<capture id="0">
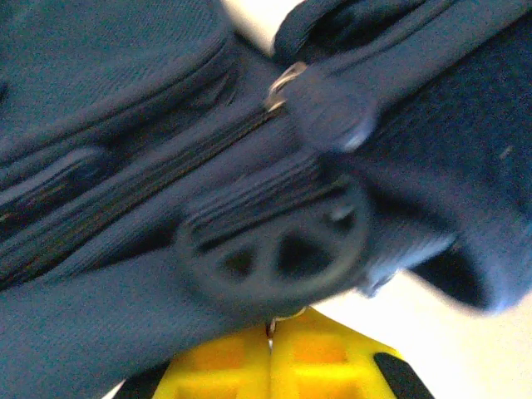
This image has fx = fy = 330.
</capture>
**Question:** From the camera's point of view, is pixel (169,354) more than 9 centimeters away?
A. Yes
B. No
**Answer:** B.

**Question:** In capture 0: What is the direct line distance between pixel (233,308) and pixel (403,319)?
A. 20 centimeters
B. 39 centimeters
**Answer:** A.

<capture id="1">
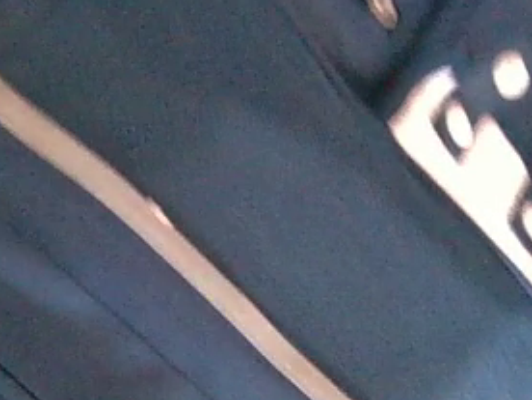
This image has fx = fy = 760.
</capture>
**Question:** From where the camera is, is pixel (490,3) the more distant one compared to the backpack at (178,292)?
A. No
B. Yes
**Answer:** B.

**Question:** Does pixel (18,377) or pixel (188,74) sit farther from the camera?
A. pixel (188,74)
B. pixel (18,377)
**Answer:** A.

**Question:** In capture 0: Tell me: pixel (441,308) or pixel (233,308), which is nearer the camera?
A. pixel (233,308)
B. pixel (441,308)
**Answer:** A.

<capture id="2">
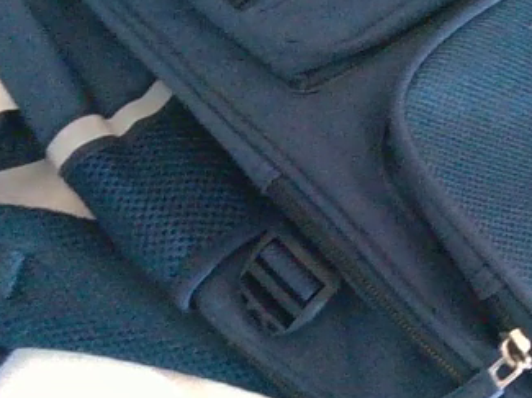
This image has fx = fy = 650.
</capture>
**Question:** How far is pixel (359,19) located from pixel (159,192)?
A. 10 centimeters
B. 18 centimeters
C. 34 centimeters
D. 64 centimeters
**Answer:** A.

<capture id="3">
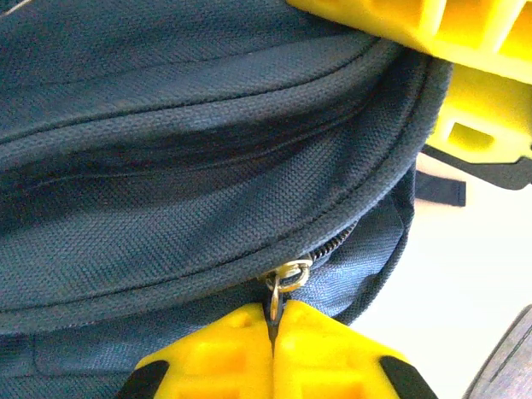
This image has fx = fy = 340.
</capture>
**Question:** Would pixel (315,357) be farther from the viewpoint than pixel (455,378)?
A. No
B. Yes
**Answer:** A.

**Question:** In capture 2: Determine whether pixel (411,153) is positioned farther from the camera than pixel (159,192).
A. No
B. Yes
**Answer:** A.

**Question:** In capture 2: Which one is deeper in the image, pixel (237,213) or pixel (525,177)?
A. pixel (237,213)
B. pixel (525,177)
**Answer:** A.

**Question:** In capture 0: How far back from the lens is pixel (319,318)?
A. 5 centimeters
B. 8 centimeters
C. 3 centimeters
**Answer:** B.

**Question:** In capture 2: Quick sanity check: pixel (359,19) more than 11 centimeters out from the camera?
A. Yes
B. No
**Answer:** A.

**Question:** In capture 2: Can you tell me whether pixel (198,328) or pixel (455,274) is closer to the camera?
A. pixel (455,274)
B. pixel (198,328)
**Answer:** A.

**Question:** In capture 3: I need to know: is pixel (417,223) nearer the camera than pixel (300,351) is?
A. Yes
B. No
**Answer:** B.

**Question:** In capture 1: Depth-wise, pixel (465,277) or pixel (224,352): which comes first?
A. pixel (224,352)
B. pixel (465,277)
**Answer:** A.

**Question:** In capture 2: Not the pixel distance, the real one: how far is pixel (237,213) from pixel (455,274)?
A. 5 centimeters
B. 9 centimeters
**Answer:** B.

